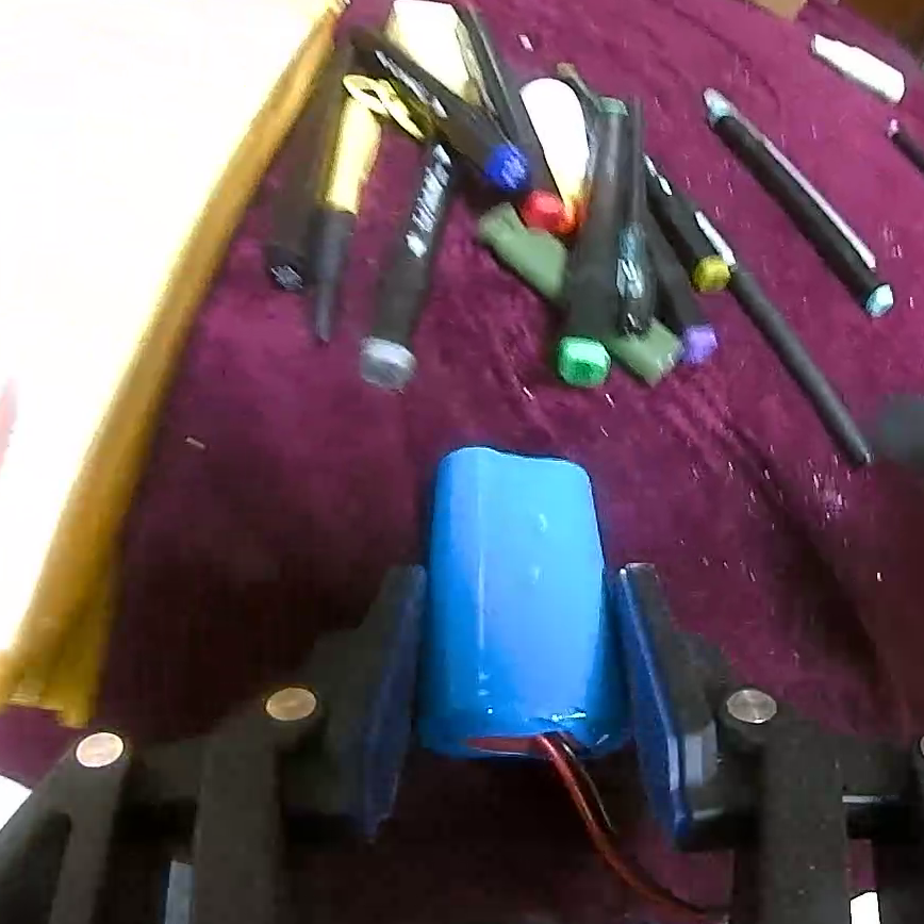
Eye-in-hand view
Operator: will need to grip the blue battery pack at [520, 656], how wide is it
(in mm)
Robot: 32 mm
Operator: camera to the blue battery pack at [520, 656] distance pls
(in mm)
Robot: 102 mm
